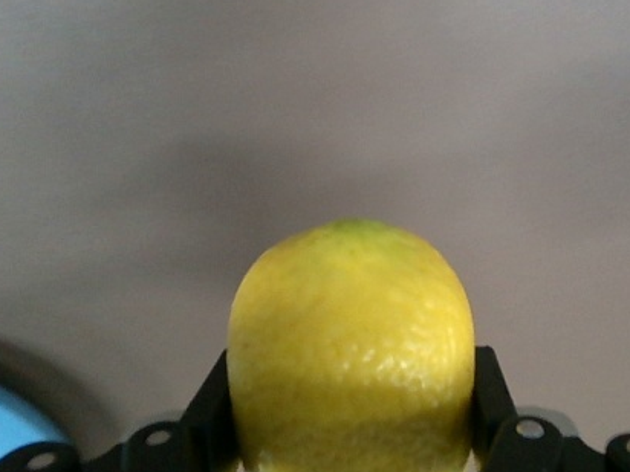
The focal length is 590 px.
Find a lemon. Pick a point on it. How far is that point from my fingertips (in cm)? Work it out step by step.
Where the fingertips would meet: pixel (359, 370), depth ≈ 16.4 cm
Lemon: pixel (352, 320), depth ≈ 12.9 cm
Forward = object depth − fingertip depth = 12.9 − 16.4 = -3.5 cm
Right of the fingertips ≈ 0.1 cm
Down from the fingertips ≈ -2.4 cm
Distance = √(forward² + right² + down²) = √((-3.5)² + 0.1² + (-2.4)²) = 4.2 cm
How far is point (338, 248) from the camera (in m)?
0.140
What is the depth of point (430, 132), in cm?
28.7
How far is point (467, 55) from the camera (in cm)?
27.4
